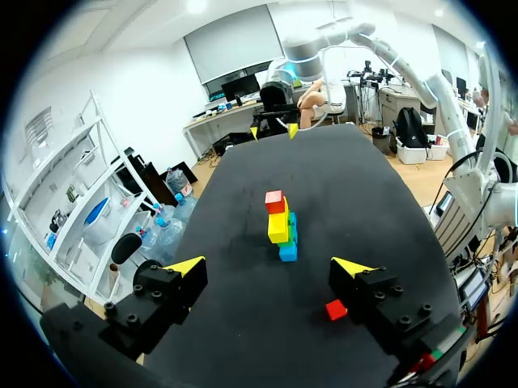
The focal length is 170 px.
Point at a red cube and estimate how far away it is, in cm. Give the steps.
Position in the image: (273, 201)
Opposite edges: (273, 191), (276, 212)
Apparent span = √((276 - 273)² + (212 - 191)²) = 21 px
Physical span ≈ 3.8 cm
Distance = focal length × physical span / apparent span = 170 × 3.8 / 21 = 30.8 cm
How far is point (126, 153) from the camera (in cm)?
142.7
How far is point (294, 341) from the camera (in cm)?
20.6
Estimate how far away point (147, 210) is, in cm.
156.3
